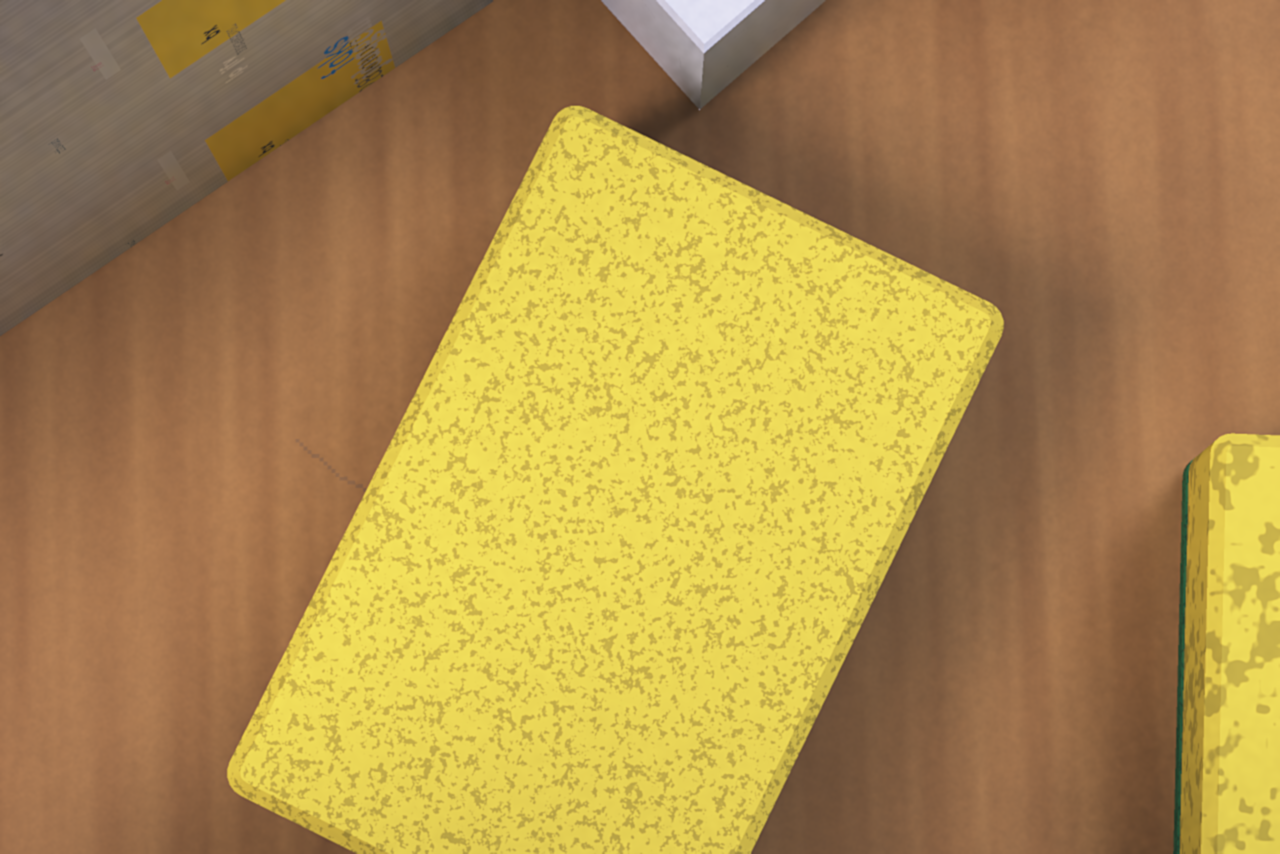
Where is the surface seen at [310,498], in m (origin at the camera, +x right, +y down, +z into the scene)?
(-0.050, 0.011, 0.569)

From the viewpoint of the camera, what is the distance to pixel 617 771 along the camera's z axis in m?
0.53

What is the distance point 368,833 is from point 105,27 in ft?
0.41

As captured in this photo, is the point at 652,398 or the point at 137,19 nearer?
the point at 137,19

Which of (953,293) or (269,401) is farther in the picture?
(269,401)

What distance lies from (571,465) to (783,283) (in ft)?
0.13

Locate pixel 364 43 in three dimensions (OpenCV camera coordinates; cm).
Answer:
(-4.0, -5.6, 55.2)

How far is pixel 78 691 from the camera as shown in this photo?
0.57 metres

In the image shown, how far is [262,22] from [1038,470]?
0.463 ft

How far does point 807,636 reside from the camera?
52.7 cm

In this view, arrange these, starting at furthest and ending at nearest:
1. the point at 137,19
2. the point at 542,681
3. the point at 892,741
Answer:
1. the point at 892,741
2. the point at 542,681
3. the point at 137,19

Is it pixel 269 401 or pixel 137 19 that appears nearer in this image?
pixel 137 19

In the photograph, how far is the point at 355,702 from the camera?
1.725 ft

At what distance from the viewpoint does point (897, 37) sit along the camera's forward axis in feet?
1.90

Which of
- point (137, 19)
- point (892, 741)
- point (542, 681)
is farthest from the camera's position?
point (892, 741)

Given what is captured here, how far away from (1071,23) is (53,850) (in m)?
0.20

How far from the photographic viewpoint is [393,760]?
52.5 centimetres

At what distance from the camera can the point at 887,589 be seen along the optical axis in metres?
0.57

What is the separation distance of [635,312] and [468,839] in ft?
0.26

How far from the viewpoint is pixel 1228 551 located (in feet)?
1.76

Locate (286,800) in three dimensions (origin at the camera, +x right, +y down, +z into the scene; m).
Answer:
(-0.049, 0.052, 0.524)

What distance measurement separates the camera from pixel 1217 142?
57.6 centimetres

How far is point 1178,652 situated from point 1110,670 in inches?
0.41
